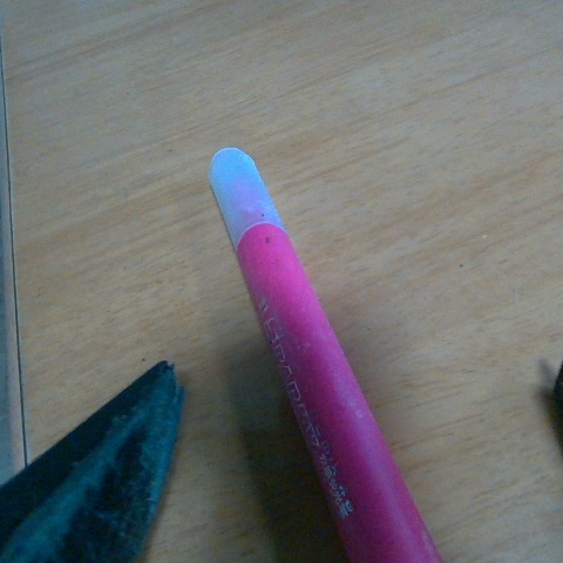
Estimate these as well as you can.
**Question:** aim check on the pink marker at x=305, y=365, tolerance 2.9 cm
Return a boolean.
**Answer:** true

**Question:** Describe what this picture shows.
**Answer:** A pink pen or marker with a pale, rounded end lies on a light wooden surface, with a dark teal gripper finger at the lower left.

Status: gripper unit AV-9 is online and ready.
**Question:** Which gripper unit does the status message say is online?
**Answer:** The gripper unit online is AV-9.

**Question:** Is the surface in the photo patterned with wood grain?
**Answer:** Yes, it is.

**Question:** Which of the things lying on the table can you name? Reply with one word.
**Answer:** Marker

